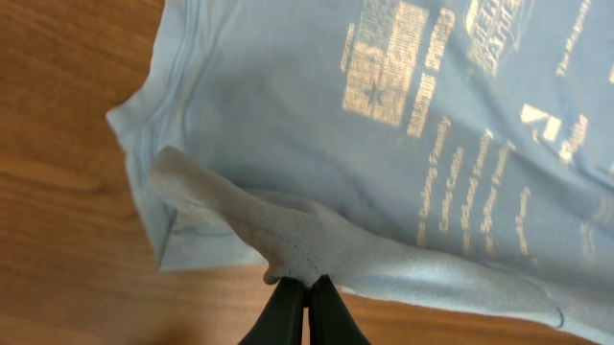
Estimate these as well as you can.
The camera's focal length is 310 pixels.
lens-to-spot at (474, 78) distance = 246 millimetres.
estimated depth of the spot at (65, 96) = 209 millimetres.
closer to camera (the spot at (576, 196) vs the spot at (14, 117)) = The spot at (14, 117).
est. distance the spot at (272, 30) to the spot at (65, 96) = 148 millimetres.
depth of the spot at (272, 30) = 220 millimetres.
depth at the spot at (105, 36) = 206 millimetres.
depth reading for the spot at (154, 103) = 215 millimetres.
range the spot at (14, 117) to the spot at (474, 78) = 333 millimetres.
